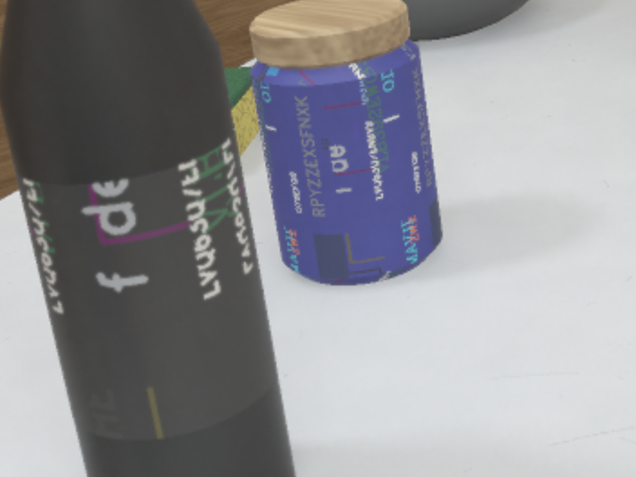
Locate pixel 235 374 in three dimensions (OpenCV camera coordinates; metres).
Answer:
(-0.022, 0.037, 0.379)

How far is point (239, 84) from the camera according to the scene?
725 mm

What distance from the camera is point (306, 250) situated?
0.540 metres

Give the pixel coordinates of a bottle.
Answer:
[129,167]

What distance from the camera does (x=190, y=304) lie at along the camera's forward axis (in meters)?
0.365

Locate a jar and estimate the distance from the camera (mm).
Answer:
(346,138), 514 mm

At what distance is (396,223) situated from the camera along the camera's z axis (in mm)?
532

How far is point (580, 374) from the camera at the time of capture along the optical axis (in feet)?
1.479

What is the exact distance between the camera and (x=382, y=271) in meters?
0.537

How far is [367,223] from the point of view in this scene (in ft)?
1.733

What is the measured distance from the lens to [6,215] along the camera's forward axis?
68.5 cm
